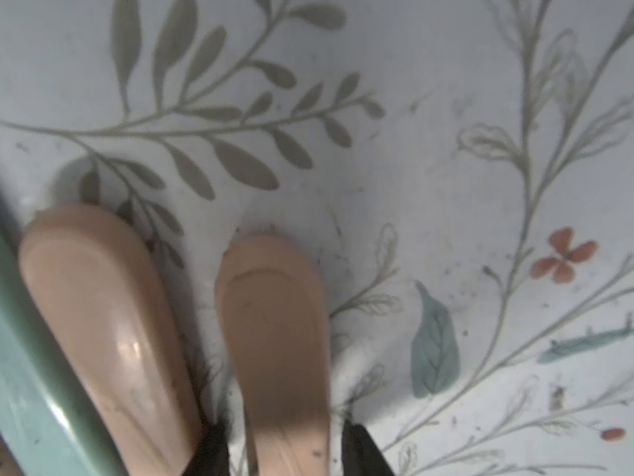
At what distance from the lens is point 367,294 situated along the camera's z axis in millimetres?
82

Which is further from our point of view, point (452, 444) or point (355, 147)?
point (452, 444)

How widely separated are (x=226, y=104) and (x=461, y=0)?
0.044 meters

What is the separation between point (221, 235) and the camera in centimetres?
7.2

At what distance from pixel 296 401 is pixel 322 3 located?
7.3cm

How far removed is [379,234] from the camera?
77 mm

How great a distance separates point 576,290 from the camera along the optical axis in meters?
0.089

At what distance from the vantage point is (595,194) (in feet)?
0.262

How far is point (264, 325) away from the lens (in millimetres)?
68

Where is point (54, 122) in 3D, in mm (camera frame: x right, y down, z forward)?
(-48, -19, 60)

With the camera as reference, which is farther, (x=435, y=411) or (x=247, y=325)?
(x=435, y=411)

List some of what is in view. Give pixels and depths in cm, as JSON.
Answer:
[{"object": "peach knife", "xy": [278, 346], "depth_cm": 7.0}]

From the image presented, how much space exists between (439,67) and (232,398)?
8.5 centimetres

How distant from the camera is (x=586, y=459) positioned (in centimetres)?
11.7

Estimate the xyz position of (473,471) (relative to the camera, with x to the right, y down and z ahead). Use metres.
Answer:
(0.050, 0.070, 0.113)

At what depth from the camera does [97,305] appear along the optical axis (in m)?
0.063
